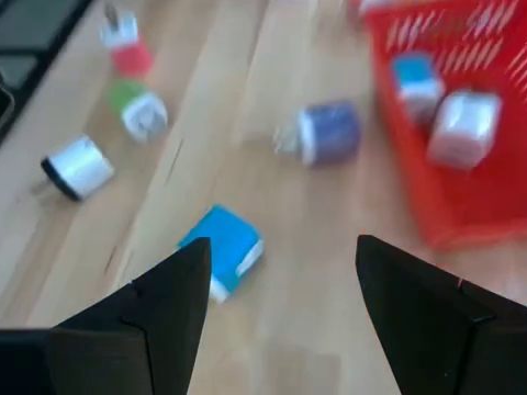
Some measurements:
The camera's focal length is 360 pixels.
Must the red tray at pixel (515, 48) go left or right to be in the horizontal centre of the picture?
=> left
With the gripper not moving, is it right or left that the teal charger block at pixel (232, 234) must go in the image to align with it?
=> right
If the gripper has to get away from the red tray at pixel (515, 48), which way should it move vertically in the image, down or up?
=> down
